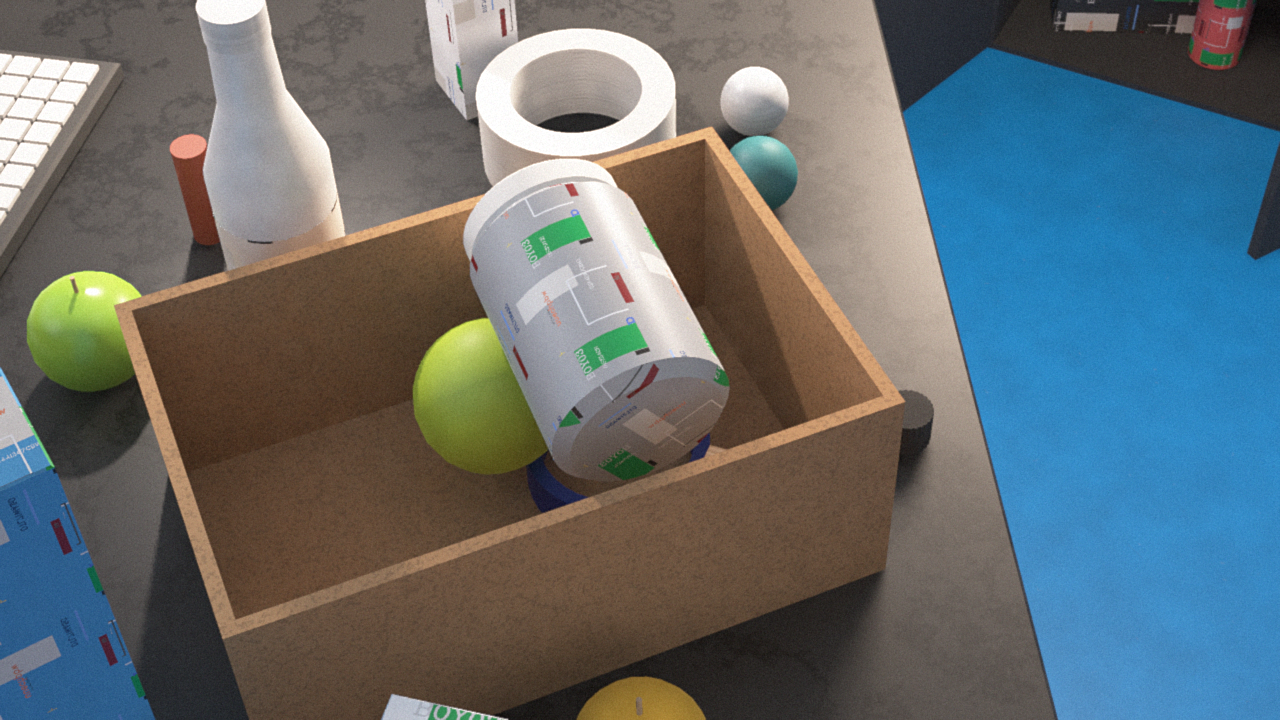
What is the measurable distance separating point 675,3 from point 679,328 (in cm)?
46.0

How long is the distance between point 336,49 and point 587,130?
0.588ft

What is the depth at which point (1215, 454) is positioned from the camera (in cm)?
195.2

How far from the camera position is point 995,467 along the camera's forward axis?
194.8 cm

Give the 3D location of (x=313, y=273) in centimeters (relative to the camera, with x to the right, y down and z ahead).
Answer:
(-15.4, -4.1, 88.2)

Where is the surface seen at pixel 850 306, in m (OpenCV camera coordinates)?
(0.113, -0.029, 1.011)

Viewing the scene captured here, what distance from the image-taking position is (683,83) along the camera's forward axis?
3.751ft

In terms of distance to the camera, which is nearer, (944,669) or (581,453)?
(581,453)

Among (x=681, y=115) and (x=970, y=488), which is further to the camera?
(x=681, y=115)

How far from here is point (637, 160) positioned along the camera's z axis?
916 mm

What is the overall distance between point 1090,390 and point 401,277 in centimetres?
126.4

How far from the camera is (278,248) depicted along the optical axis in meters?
0.893

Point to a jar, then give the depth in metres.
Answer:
(592,322), 0.785 metres

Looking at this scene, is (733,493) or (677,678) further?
(677,678)

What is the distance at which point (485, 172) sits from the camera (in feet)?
3.584

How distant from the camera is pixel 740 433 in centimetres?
94.8

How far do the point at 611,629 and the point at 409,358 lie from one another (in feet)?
0.642

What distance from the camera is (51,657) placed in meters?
0.622
